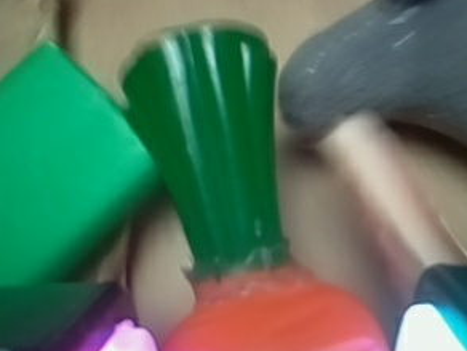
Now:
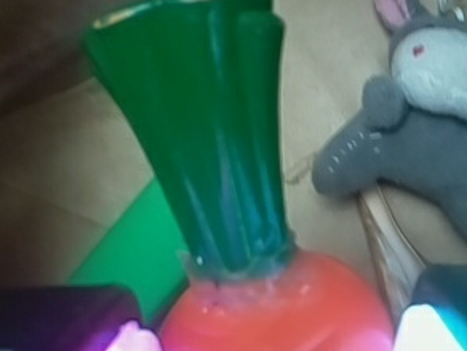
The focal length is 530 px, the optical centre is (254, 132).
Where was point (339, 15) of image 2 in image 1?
out of view
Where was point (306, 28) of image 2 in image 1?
out of view
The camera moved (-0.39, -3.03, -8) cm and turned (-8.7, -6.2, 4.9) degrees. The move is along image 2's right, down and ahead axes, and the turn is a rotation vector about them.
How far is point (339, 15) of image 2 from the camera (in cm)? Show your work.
In image 1: out of view, so can't triangulate
Depth by eye: about 18.7 cm
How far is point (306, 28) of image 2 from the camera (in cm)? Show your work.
In image 1: out of view, so can't triangulate
Depth by eye: about 18.7 cm
